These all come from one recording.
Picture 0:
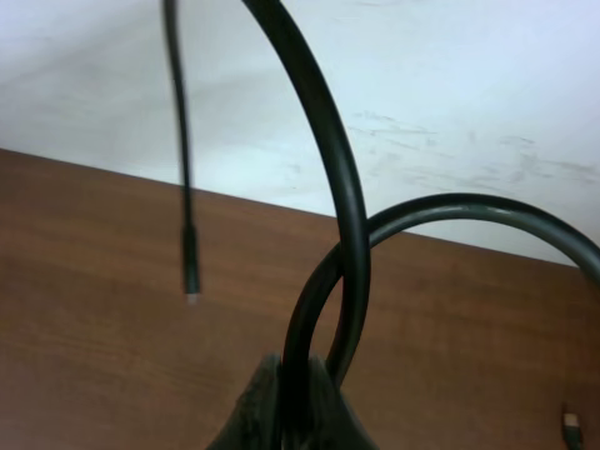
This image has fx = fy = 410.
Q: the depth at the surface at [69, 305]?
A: About 493 mm from the camera.
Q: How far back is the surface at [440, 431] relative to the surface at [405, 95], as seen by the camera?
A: Close to 100 mm.
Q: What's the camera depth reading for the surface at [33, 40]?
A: 380 mm, roughly.
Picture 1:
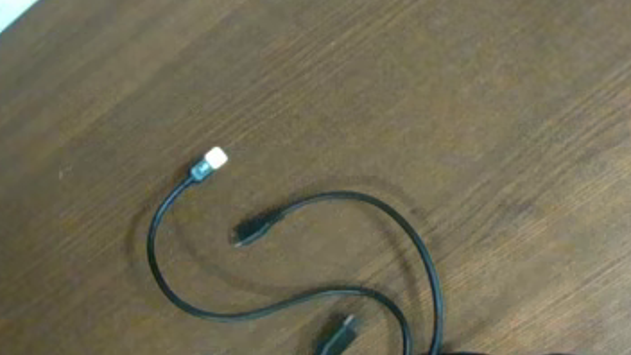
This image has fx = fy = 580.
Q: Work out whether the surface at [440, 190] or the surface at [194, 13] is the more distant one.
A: The surface at [194, 13] sits farther back.
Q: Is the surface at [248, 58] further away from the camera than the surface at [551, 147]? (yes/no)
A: yes
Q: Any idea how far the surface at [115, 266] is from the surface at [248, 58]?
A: Best guess: 208 mm.
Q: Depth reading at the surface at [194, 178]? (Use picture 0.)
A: Maybe 552 mm.
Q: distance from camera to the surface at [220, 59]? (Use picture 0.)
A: The surface at [220, 59] sits about 353 mm away.
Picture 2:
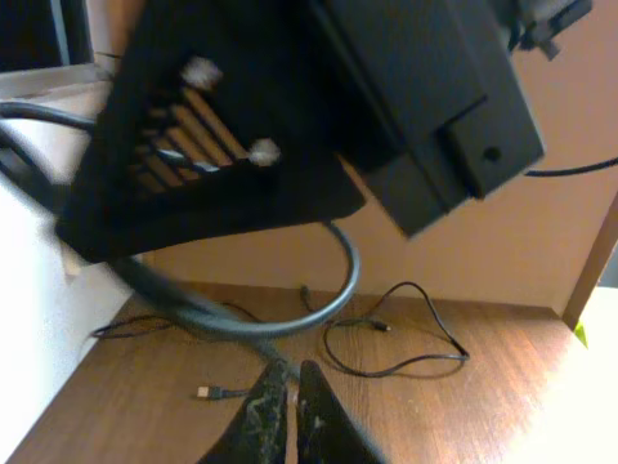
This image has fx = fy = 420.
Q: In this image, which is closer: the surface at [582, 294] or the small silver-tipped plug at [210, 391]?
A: Looks like the small silver-tipped plug at [210, 391].
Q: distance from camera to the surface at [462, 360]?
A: 665 mm.
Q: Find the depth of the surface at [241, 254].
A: The camera is 809 mm from the surface at [241, 254].
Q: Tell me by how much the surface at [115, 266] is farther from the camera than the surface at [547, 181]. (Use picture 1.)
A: Roughly 71 mm.
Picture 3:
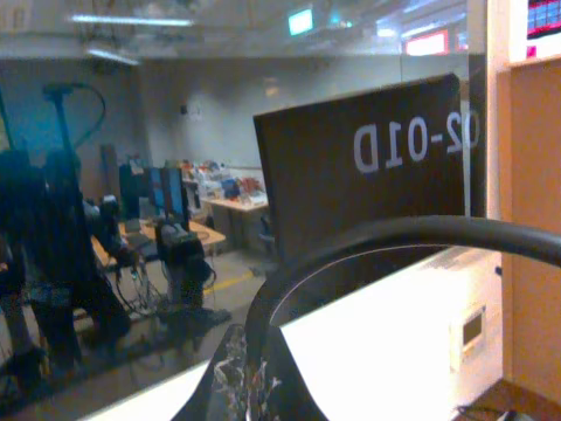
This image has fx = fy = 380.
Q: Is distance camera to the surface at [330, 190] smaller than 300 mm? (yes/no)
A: no
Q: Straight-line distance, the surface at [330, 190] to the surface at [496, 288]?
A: The distance is about 570 mm.
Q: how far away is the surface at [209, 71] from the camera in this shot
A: That's 543 mm.
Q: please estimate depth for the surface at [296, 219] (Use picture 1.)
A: 452 mm from the camera.
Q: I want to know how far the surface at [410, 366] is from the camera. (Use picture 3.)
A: Estimated at 784 mm.
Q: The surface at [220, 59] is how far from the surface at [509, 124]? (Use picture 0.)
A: I get 257 mm.
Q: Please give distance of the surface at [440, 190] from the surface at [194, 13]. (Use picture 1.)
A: Just about 262 mm.
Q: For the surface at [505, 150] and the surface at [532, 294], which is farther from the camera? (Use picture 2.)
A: I think the surface at [532, 294].
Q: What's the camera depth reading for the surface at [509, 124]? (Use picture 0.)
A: 350 mm from the camera.
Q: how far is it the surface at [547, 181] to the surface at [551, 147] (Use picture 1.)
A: It comes to 24 mm.
